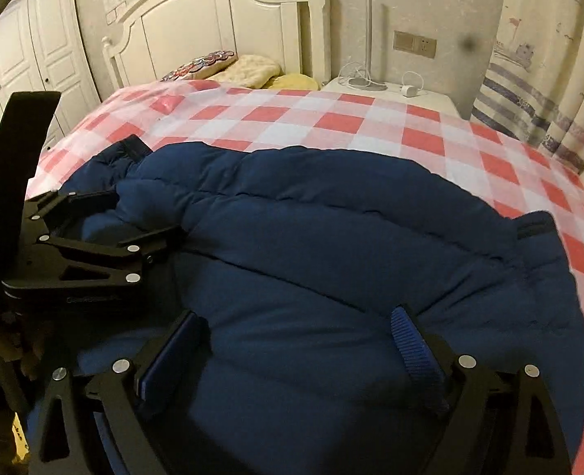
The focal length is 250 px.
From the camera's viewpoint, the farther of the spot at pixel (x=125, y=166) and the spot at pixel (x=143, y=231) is the spot at pixel (x=125, y=166).
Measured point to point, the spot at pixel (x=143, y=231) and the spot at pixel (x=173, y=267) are 5.2 centimeters apart.
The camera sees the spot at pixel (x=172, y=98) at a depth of 39.4 centimeters.
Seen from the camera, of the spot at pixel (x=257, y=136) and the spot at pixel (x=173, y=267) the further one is the spot at pixel (x=257, y=136).
